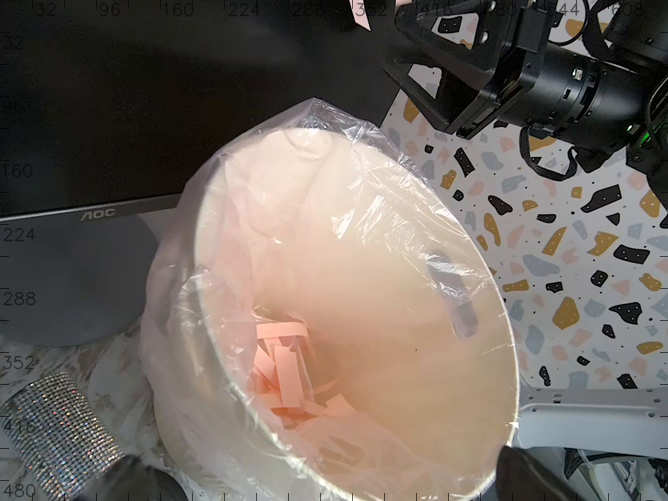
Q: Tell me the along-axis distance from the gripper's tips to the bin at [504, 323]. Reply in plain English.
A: Roughly 18.8cm.
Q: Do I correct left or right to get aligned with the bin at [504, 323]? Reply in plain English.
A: For the bin at [504, 323], it's right.
